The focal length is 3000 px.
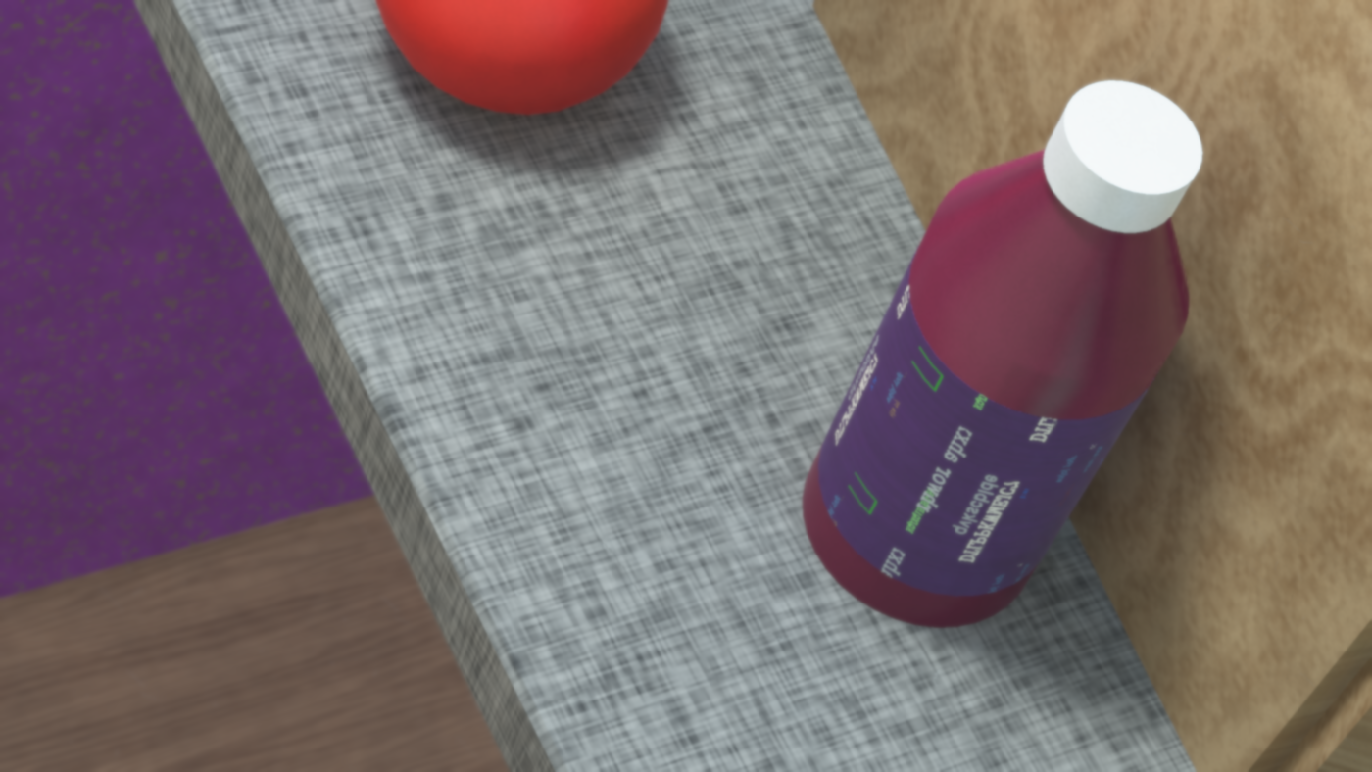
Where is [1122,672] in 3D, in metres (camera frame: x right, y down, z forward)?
(0.106, 0.069, 0.725)

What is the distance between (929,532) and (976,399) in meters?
0.050

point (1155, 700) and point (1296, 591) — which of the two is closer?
point (1296, 591)

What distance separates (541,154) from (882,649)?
16.2 centimetres

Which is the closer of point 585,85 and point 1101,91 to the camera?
point 1101,91

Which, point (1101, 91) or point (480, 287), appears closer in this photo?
point (1101, 91)

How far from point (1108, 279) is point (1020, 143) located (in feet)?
0.385

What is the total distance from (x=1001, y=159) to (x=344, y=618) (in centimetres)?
107.3

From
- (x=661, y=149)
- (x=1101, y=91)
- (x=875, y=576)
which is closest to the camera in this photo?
(x=1101, y=91)

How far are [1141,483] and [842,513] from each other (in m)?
0.072

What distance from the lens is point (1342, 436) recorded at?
2.091 ft

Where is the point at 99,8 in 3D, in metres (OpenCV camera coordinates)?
(-0.261, -0.168, 1.335)

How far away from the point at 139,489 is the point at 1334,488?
1.140m

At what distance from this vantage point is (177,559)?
5.784ft

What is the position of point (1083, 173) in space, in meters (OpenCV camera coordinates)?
(0.081, -0.043, 0.613)

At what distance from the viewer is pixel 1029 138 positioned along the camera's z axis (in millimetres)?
736

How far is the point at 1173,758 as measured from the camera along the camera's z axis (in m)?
0.713

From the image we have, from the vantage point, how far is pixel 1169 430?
2.294 feet

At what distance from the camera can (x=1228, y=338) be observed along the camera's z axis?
67.1 cm

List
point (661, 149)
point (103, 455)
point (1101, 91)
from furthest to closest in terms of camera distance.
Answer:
point (103, 455)
point (661, 149)
point (1101, 91)

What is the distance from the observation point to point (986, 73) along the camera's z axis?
750 mm

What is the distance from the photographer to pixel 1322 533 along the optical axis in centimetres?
65.0

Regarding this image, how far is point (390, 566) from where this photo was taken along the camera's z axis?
179.5 cm
